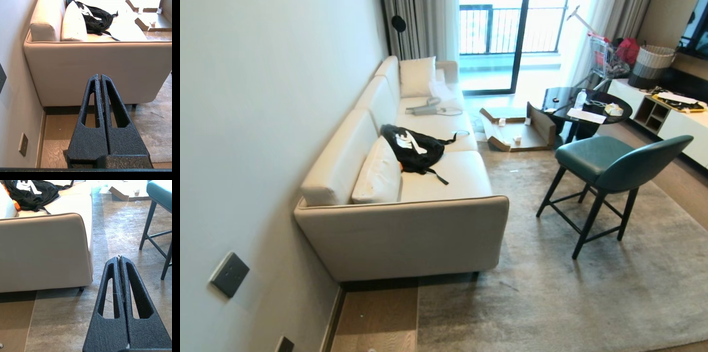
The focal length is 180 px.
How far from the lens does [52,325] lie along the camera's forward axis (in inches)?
45.87

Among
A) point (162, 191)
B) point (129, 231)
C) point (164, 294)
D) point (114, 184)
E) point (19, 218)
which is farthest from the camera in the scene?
point (114, 184)

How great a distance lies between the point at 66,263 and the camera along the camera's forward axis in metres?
1.013

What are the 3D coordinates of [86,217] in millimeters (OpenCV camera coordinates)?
(4, -331, 1228)

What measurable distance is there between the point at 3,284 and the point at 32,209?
1.920 feet

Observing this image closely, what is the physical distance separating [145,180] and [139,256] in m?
1.456

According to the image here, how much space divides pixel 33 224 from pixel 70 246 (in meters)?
0.204

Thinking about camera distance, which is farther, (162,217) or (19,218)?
(162,217)

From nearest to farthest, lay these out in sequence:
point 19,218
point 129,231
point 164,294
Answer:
1. point 19,218
2. point 164,294
3. point 129,231

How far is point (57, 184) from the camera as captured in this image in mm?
1658

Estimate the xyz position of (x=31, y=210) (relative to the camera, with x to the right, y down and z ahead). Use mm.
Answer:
(-399, -405, 1364)

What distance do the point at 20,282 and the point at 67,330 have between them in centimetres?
41.7

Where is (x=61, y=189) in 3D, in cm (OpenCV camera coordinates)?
(-19.9, -65.3, 155.0)

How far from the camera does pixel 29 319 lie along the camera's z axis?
1221mm

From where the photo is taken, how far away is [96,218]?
191.1 centimetres

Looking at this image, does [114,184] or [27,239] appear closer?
[27,239]

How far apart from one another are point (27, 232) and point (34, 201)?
0.590 m

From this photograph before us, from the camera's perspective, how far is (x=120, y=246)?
5.187 ft

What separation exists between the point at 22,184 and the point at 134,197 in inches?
48.67

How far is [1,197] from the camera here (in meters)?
1.174

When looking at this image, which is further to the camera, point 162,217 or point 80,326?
point 162,217

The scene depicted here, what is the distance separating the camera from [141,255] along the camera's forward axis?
4.845 ft

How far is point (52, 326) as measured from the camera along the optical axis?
1159 mm
